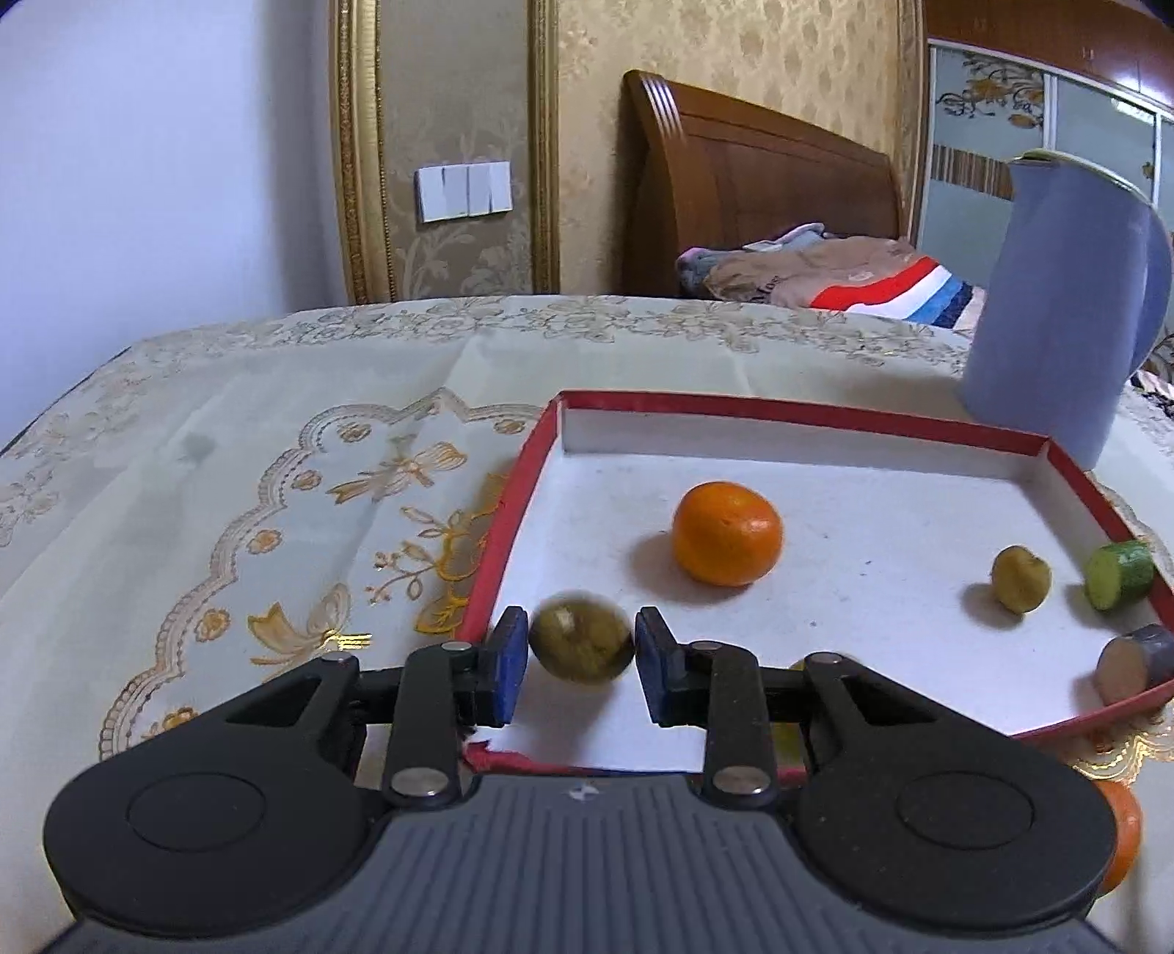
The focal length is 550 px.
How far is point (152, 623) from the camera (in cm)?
18.1
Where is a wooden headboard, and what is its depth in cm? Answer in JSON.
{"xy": [731, 173], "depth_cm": 114.4}
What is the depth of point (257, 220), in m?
0.653
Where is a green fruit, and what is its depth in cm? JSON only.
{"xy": [1021, 577], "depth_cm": 17.7}
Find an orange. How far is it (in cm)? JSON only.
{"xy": [727, 531], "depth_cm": 19.7}
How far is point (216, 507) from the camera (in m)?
0.248
